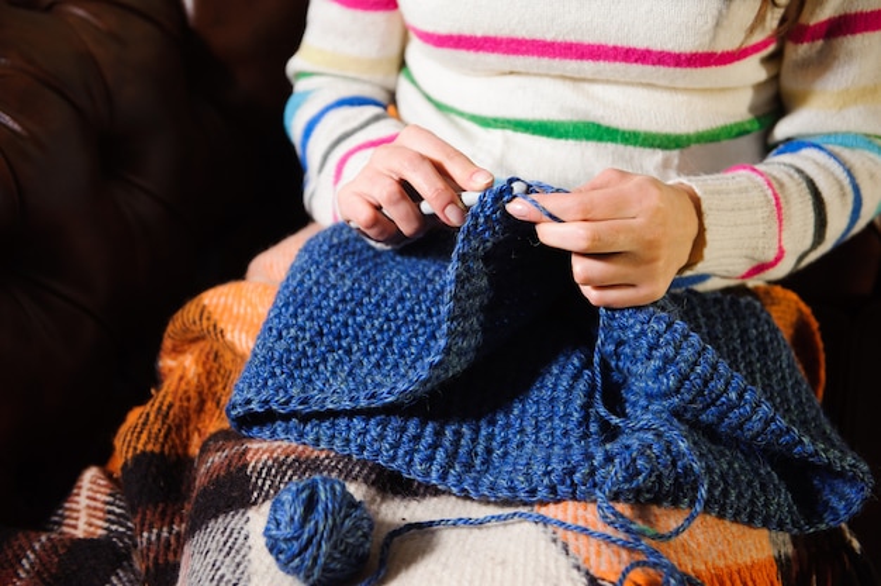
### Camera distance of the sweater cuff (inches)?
35.5

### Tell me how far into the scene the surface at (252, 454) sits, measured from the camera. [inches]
34.1

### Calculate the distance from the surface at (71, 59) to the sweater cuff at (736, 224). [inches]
22.4

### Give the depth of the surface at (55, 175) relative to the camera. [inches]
38.9

